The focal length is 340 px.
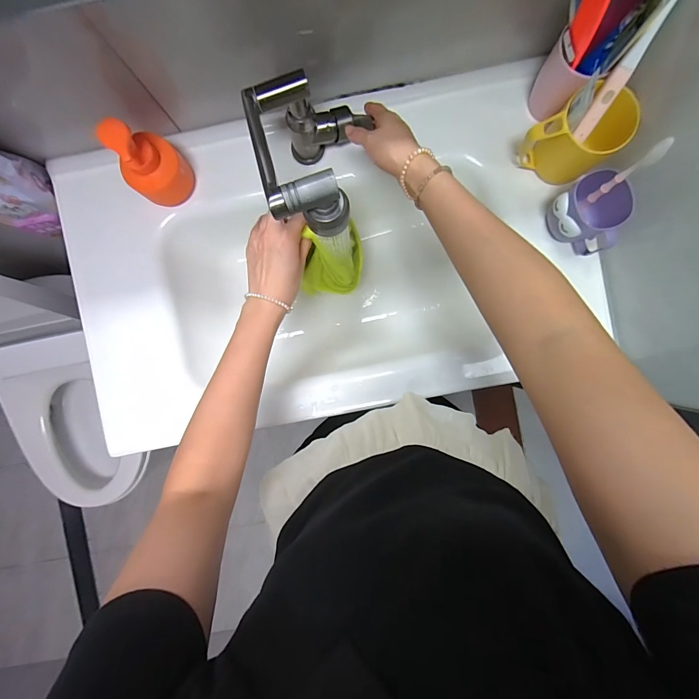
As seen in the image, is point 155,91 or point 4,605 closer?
point 155,91

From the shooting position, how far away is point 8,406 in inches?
37.23

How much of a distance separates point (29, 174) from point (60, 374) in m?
0.73

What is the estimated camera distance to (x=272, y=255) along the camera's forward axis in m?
0.38

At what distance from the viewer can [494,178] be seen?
52.9 cm

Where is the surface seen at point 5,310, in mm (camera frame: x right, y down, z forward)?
(-1032, -116, 1018)

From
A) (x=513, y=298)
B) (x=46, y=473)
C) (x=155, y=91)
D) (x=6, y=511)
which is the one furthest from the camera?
(x=6, y=511)

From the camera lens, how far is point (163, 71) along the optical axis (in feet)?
1.59

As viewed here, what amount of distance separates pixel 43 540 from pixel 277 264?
1880mm

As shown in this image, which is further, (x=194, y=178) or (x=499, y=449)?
(x=194, y=178)

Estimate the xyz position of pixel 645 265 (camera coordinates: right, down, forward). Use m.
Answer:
(0.441, -0.125, 0.505)

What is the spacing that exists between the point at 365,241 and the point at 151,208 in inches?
14.66

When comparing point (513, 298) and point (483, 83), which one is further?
point (483, 83)

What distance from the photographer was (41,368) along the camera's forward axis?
988 mm

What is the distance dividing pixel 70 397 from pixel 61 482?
0.798ft

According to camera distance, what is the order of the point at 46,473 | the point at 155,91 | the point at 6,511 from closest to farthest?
the point at 155,91 < the point at 46,473 < the point at 6,511

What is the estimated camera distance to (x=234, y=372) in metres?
0.36

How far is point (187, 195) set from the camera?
532 millimetres

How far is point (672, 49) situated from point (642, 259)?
24.9 centimetres

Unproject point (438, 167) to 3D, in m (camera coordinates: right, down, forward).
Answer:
(0.085, -0.176, 0.328)

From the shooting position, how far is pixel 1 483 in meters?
1.40

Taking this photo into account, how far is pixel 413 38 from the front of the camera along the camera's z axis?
50.2 cm

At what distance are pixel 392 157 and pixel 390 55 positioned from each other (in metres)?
0.29
